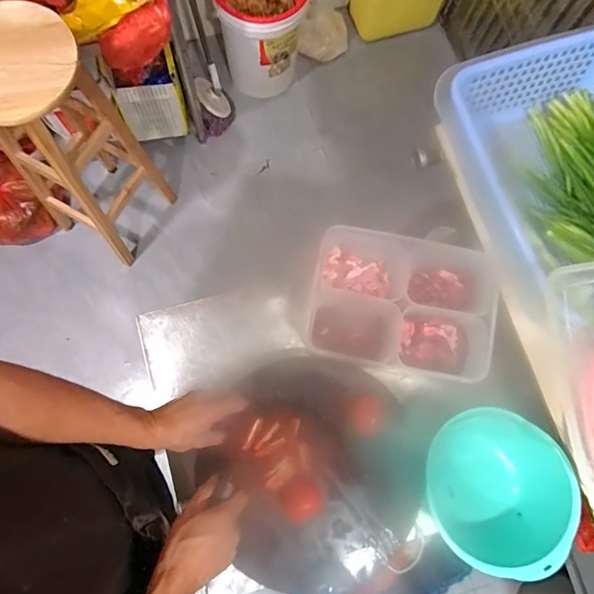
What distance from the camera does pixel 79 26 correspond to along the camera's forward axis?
113.9cm

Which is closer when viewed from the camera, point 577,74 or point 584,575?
point 577,74

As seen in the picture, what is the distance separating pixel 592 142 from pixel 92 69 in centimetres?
126.5

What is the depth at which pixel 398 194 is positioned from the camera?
4.908 feet

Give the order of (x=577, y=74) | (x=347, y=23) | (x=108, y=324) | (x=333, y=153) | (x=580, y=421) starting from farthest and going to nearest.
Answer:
(x=347, y=23)
(x=333, y=153)
(x=108, y=324)
(x=577, y=74)
(x=580, y=421)

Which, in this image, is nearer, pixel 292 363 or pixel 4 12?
pixel 292 363

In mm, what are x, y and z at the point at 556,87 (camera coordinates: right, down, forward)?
(451, -362, 794)

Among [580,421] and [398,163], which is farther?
[398,163]

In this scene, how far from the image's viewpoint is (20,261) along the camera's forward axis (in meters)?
1.51

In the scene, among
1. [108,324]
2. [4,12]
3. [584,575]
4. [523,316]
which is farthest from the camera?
[108,324]

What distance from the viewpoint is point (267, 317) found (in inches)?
28.80

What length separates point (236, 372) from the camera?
2.351 feet

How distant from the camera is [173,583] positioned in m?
0.44

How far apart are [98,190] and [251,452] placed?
4.357 ft

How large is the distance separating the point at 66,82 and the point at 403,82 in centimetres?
129.5

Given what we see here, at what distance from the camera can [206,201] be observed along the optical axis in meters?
1.58

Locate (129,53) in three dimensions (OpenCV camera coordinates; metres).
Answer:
(-0.457, -0.651, 1.179)

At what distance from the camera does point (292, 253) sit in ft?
4.95

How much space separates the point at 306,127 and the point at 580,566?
5.430ft

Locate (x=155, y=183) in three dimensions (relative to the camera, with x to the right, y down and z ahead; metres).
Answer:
(-0.481, -0.377, 1.451)

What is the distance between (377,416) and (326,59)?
1615mm

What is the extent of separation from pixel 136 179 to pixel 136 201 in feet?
0.76

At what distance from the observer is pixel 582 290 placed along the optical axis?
1.873 feet
